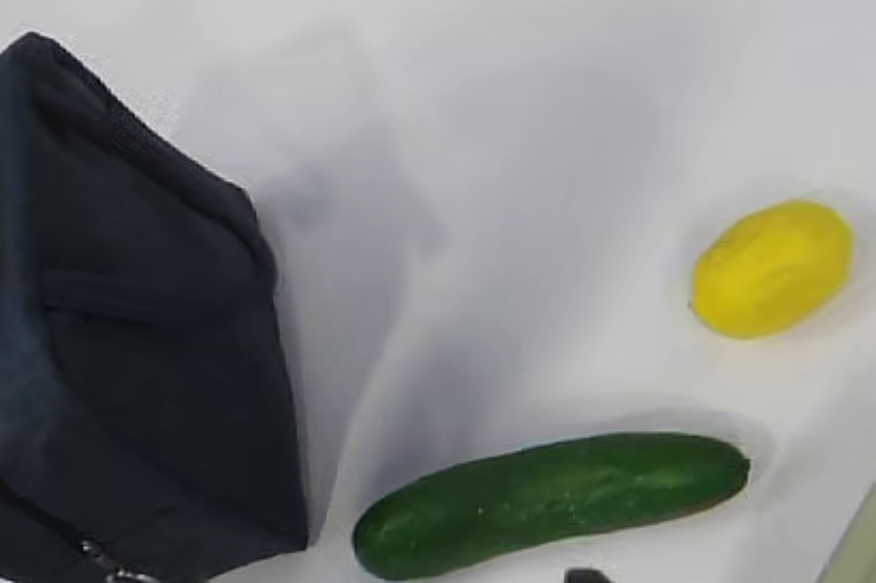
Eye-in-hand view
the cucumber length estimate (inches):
7
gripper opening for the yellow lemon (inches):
2
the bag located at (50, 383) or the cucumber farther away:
cucumber
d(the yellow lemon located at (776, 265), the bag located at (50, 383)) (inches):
11
